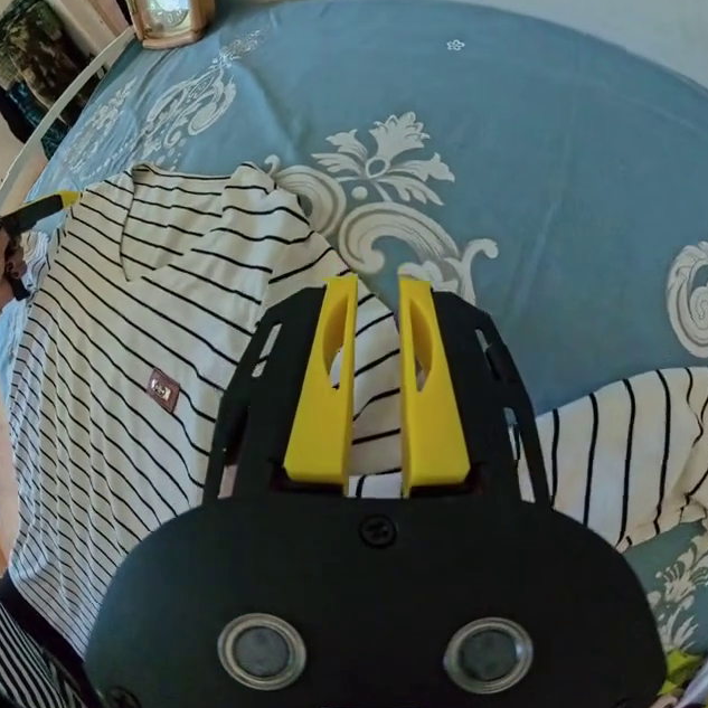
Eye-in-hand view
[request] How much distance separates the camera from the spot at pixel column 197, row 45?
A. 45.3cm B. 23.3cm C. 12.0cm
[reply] A
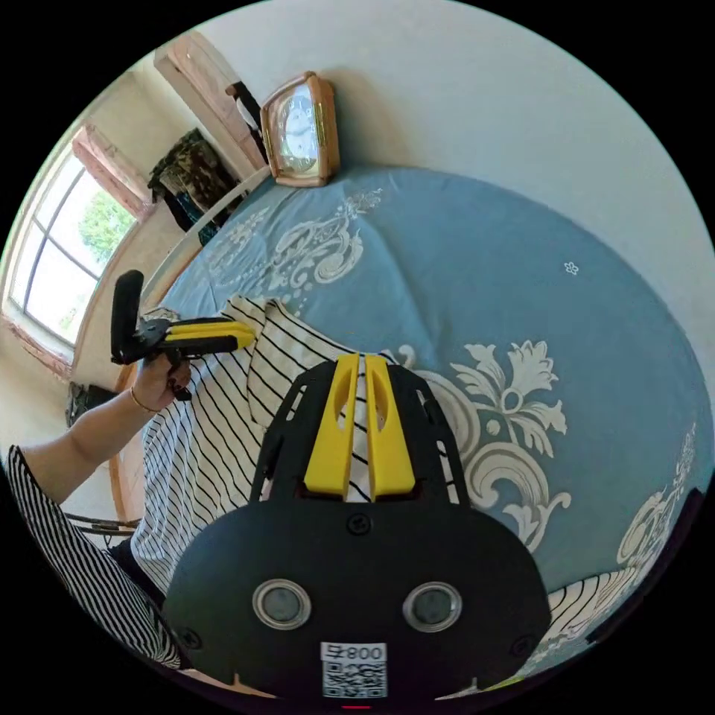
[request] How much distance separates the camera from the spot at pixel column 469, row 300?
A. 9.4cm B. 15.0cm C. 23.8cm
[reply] C
